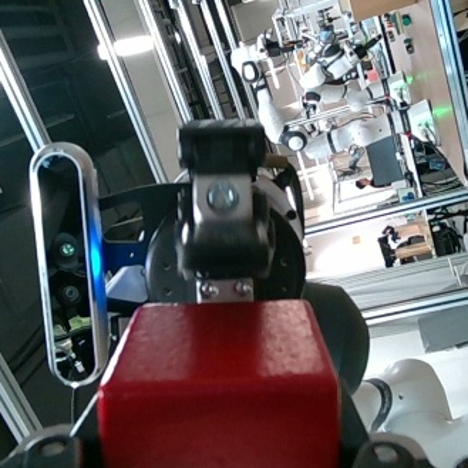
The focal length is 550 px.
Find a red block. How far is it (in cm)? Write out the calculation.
Pixel: (218, 404)
Edge pixels: (98, 419), (337, 419)
Size in pixels = 337 - 98 = 239 px
Actual size: about 4.9 cm
Distance from the camera = focal length * actual size / size in pixels = 550 * 4.9 / 239 = 11.3 cm
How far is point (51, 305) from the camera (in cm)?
24.0
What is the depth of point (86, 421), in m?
0.130
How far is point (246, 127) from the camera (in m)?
0.166
